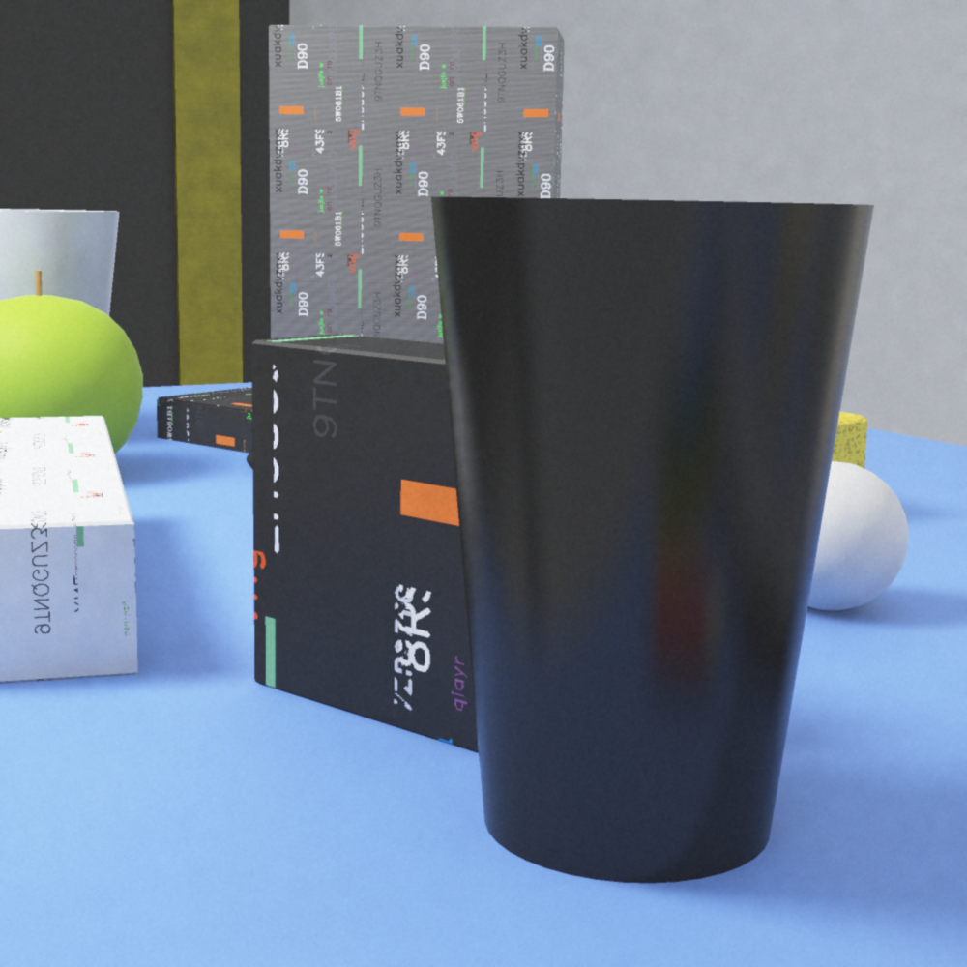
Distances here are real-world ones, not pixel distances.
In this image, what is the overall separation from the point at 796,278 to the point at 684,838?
0.315 ft

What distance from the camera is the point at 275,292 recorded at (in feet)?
2.902

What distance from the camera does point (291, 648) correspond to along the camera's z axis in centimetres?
35.2

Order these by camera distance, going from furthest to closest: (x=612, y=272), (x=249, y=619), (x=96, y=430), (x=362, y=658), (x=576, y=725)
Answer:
(x=96, y=430)
(x=249, y=619)
(x=362, y=658)
(x=576, y=725)
(x=612, y=272)

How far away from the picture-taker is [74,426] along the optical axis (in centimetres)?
50.5

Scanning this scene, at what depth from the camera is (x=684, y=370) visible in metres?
0.235

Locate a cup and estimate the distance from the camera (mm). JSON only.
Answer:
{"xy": [640, 510], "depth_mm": 241}

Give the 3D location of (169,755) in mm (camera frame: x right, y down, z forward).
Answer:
(-65, 56, 315)

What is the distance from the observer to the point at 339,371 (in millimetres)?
331

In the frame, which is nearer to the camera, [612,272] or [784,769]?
[612,272]

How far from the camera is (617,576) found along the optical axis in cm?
24.5

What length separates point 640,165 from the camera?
329.9 cm

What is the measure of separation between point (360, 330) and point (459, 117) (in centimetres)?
13.4

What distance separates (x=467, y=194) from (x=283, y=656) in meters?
0.548

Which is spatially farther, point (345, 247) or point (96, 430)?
point (345, 247)

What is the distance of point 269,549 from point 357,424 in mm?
43

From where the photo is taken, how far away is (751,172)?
10.303 feet

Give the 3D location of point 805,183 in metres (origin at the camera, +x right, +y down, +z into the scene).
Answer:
(0.650, -0.607, 3.072)
